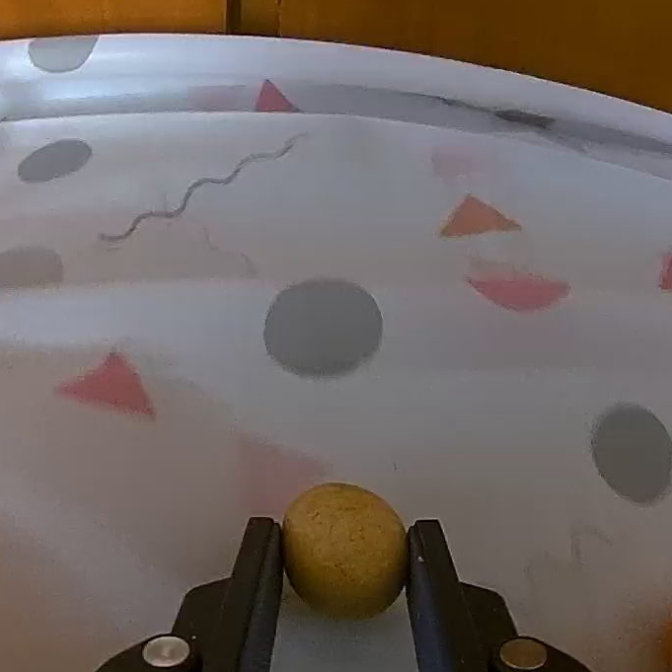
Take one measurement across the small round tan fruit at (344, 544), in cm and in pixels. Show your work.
True size ≈ 2.7 cm
Opposite edges: (344, 484), (344, 620)
Size in pixels = 620 - 484 = 136 px
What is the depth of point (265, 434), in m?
0.148
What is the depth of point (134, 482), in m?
0.134
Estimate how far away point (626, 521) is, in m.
0.154
